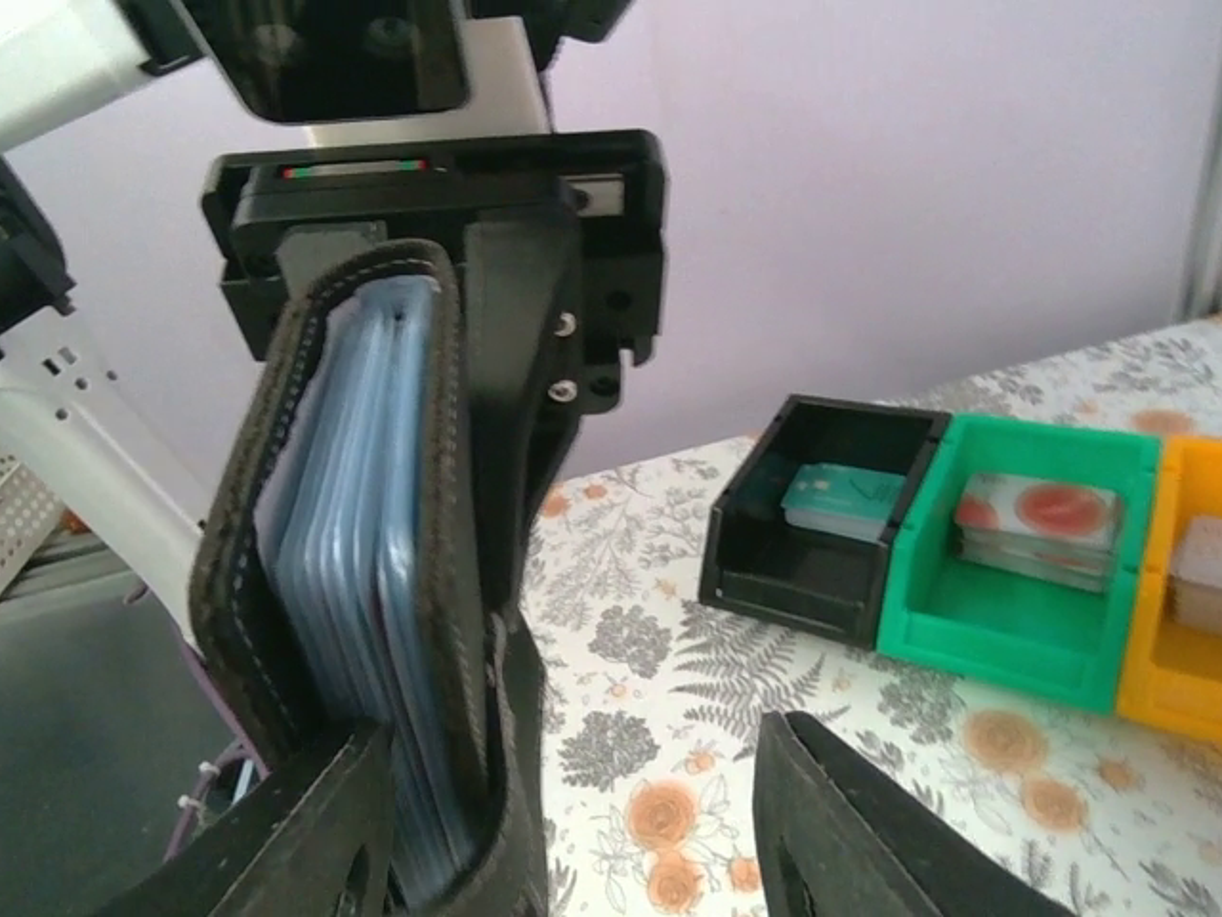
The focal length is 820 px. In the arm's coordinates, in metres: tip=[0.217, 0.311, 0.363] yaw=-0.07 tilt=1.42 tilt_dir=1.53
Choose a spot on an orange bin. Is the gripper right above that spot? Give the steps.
Orange bin: at (1219, 688)
Going straight down, the gripper lands: below the picture
Offset right in the picture ~ 0.249 m
Offset up in the picture ~ 0.215 m
Picture right, in the arm's axes = (cos(yaw), sin(yaw)) = (cos(-0.07), sin(-0.07)) = (0.998, -0.070)
Picture up, in the arm's axes = (-sin(yaw), cos(yaw)) = (0.070, 0.998)
Move = offset right * picture right + offset up * picture up = 0.249 * (0.998, -0.070) + 0.215 * (0.070, 0.998) = (0.264, 0.197) m
Goal = tip + move = (0.217, 0.311) + (0.264, 0.197) = (0.481, 0.508) m
Distance to move = sqrt(0.264**2 + 0.197**2) = 0.329 m
Lined up (within 0.02 m)? 0.329 >= 0.02, so no
